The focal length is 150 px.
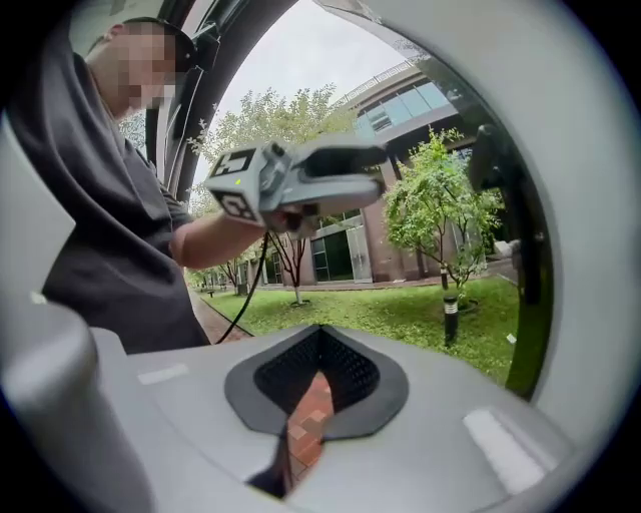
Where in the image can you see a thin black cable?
(254,285)

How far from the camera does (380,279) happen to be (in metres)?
6.154

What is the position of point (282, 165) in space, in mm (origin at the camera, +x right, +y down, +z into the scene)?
(-51, -113, 177)

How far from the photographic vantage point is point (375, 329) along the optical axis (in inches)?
81.24

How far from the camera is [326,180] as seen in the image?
15.3 cm

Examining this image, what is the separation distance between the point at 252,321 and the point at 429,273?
5.821 m

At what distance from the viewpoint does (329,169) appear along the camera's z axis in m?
0.186

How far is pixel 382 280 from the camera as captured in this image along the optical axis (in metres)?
6.101

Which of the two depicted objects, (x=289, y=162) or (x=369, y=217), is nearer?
(x=289, y=162)

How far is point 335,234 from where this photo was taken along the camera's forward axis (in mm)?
7747

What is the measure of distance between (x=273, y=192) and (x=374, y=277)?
669.3 cm

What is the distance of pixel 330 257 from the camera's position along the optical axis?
7.999m

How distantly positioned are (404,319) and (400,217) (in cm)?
170.0

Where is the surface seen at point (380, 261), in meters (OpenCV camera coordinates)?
(2.465, 0.341, 6.175)

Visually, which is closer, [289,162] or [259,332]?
[289,162]

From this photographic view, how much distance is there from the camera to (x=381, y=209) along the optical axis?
6082 mm

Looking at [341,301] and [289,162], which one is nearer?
[289,162]

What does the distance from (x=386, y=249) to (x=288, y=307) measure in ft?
14.356
